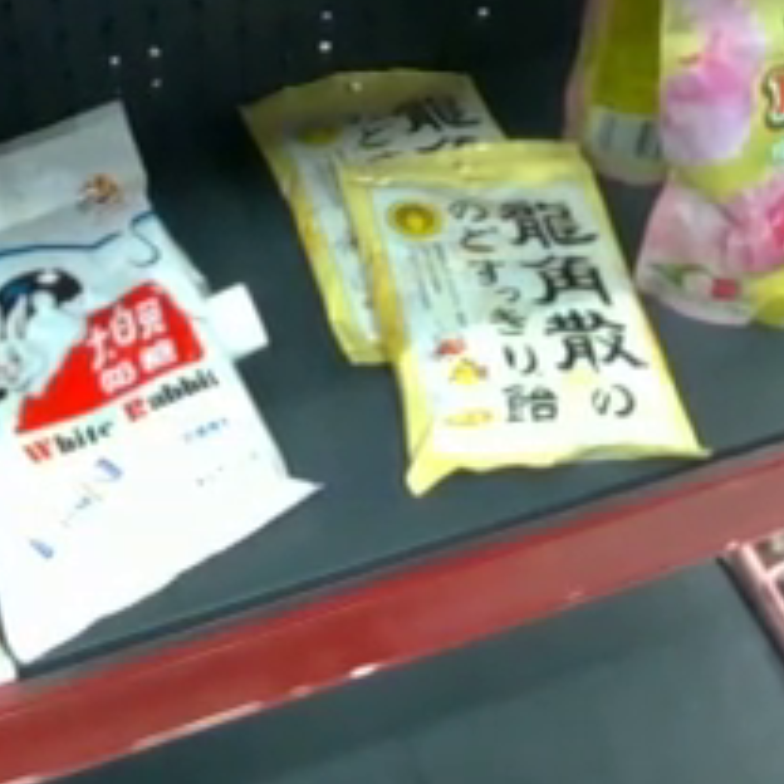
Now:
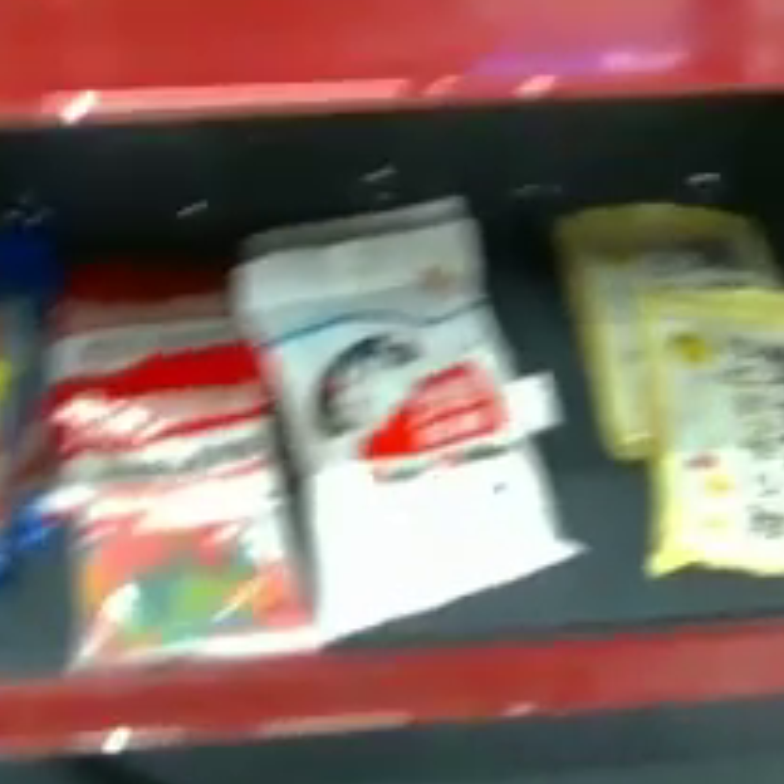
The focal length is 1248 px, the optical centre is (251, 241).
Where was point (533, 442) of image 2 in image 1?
[236, 370]
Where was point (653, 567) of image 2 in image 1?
[414, 484]
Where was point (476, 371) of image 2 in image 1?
[160, 294]
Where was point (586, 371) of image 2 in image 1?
[310, 266]
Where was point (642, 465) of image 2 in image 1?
[388, 365]
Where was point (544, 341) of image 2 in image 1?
[237, 244]
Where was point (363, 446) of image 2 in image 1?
[26, 413]
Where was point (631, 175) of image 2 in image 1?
[319, 39]
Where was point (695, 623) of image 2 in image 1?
[470, 543]
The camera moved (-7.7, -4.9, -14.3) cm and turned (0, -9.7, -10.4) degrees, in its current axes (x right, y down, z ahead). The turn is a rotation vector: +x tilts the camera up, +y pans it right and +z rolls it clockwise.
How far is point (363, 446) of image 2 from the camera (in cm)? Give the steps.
Match in image 1: (26, 413)
Lens distortion: small
With the camera's turn undone = (26, 413) rotated by (0, 9.7, 10.4) degrees = (212, 386)
Parallax in x = 212 - 363 = -151 px
Pixels from centre = 212 - 251 = -39 px
Depth = (focal length · move right - pixels from centre · move ahead) / parallax = (1248 · (-7.7) - (-39) · (-14.3)) / (-151) = (-9609.6 - 557.7) / (-151) = -10167.3 / (-151) = 67.3 cm
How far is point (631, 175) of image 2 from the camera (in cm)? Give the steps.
Match in image 1: (319, 39)
Lens distortion: small
With the camera's turn undone = (319, 39) rotated by (0, 9.7, 10.4) degrees = (571, 69)
Parallax in y = 69 - 175 = -106 px
Pixels from centre = 69 - 241 = -172 px
Depth = (focal length · move down - pixels from centre · move ahead) / parallax = (1248 · (-4.9) - (-172) · (-14.3)) / (-106) = (-6115.2 - 2459.6) / (-106) = -8574.8 / (-106) = 80.9 cm
